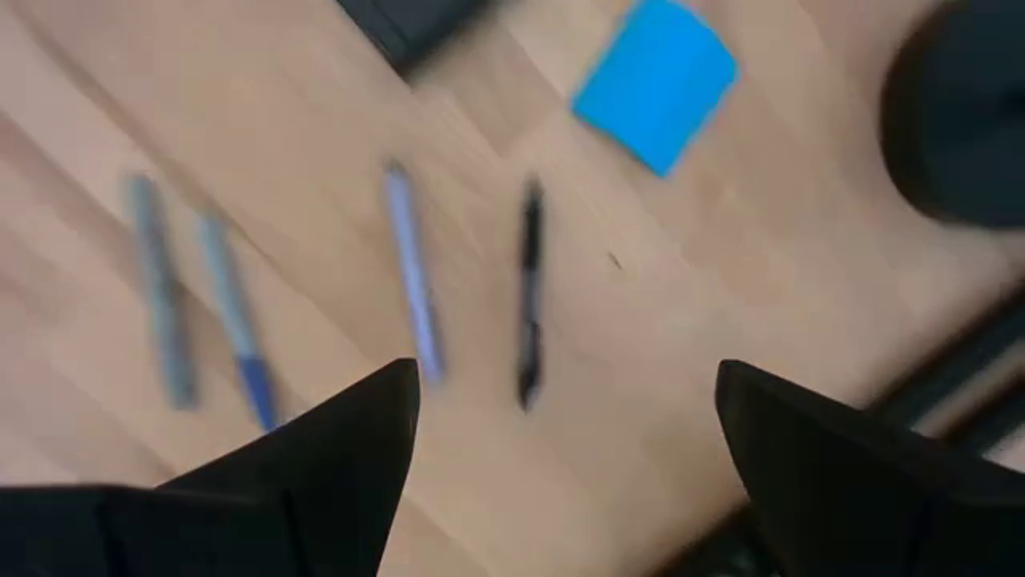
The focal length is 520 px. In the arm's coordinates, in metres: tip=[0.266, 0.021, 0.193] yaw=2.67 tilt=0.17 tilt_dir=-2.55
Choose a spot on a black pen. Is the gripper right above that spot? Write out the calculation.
Black pen: pixel (532, 209)
Where the gripper would land: (505, 249)
Gap right in the image: about 0.016 m
Gap up in the image: about 0.024 m
Image right, in the arm's axes = (cos(yaw), sin(yaw)) = (cos(2.67), sin(2.67)) = (-0.891, 0.454)
Image up, in the arm's axes = (-sin(yaw), cos(yaw)) = (-0.454, -0.891)
Move = gap right * image right + gap up * image up = 0.016 * (-0.891, 0.454) + 0.024 * (-0.454, -0.891) = (-0.025, -0.014) m
New position = tip + move = (0.266, 0.021) + (-0.025, -0.014) = (0.241, 0.007) m
Distance to move = sqrt((-0.025)^2 + (-0.014)^2) = 0.029 m
Lined up (within 0.02 m)? 0.029 >= 0.02, so no
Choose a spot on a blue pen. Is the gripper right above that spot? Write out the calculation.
Blue pen: pixel (253, 369)
Where the gripper would land: (505, 249)
Gap right in the image: about -0.149 m
Gap up in the image: about -0.068 m
Image right, in the arm's axes = (cos(yaw), sin(yaw)) = (cos(2.67), sin(2.67)) = (-0.891, 0.454)
Image up, in the arm's axes = (-sin(yaw), cos(yaw)) = (-0.454, -0.891)
Move = gap right * image right + gap up * image up = -0.149 * (-0.891, 0.454) + (-0.068) * (-0.454, -0.891) = (0.164, -0.007) m
New position = tip + move = (0.266, 0.021) + (0.164, -0.007) = (0.430, 0.014) m
Distance to move = sqrt(0.164^2 + (-0.007)^2) = 0.164 m
Lined up (within 0.02 m)? 0.164 >= 0.02, so no
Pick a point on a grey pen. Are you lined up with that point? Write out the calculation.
Grey pen: pixel (144, 202)
Where the gripper would land: (505, 249)
Gap right in the image: about -0.200 m
Gap up in the image: about 0.029 m
Image right, in the arm's axes = (cos(yaw), sin(yaw)) = (cos(2.67), sin(2.67)) = (-0.891, 0.454)
Image up, in the arm's axes = (-sin(yaw), cos(yaw)) = (-0.454, -0.891)
Move = gap right * image right + gap up * image up = -0.200 * (-0.891, 0.454) + 0.029 * (-0.454, -0.891) = (0.165, -0.117) m
New position = tip + move = (0.266, 0.021) + (0.165, -0.117) = (0.431, -0.096) m
Distance to move = sqrt(0.165^2 + (-0.117)^2) = 0.202 m
Lined up (within 0.02 m)? 0.202 >= 0.02, so no
